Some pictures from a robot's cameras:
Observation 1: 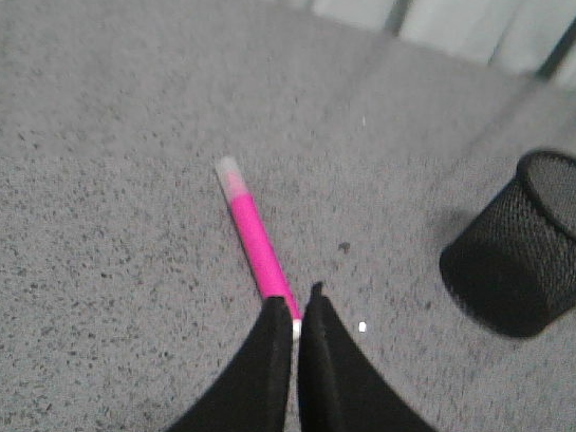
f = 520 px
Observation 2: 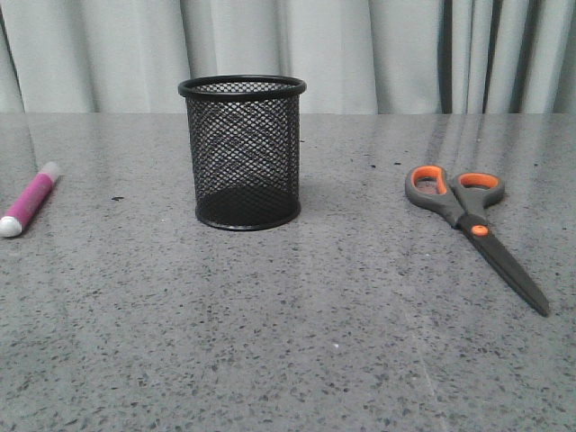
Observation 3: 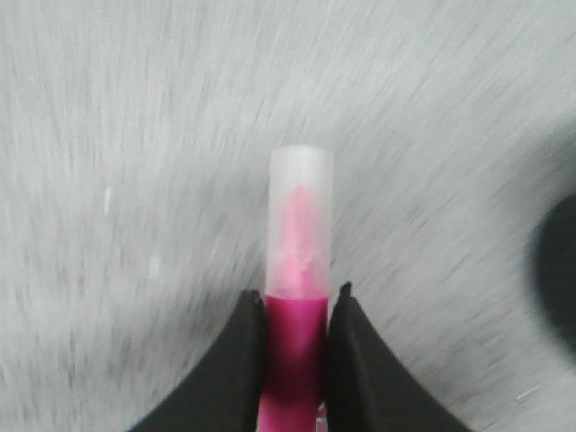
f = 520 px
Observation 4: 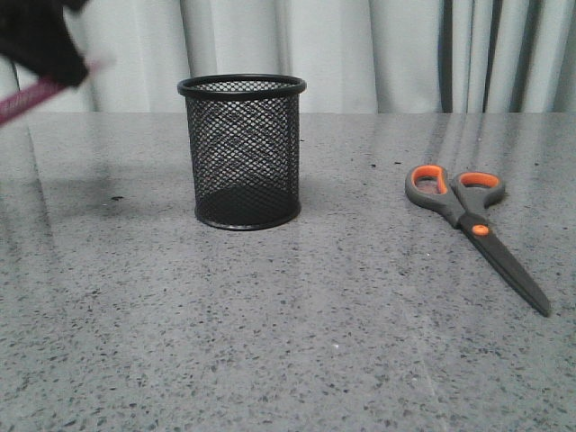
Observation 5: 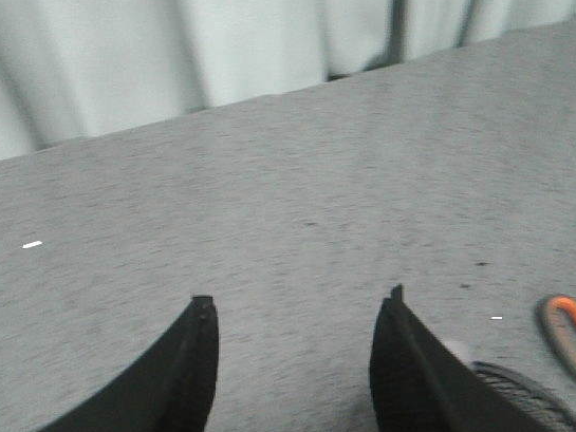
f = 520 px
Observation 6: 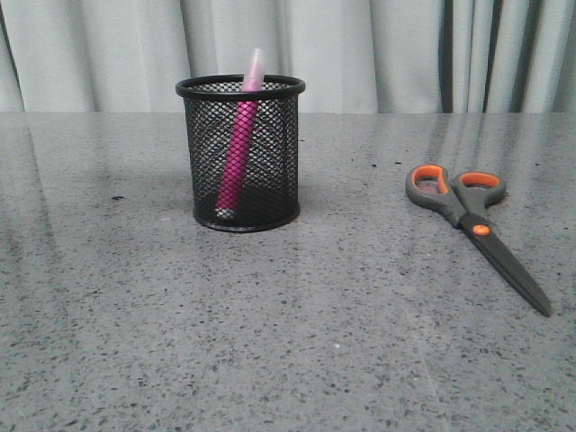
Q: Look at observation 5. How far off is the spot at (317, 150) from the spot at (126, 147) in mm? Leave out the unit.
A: 164
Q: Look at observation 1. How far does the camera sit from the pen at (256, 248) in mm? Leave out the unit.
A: 301
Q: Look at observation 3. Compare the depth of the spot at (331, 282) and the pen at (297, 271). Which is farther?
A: spot at (331, 282)
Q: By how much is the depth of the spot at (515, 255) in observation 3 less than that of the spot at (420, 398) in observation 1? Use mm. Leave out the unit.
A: 63
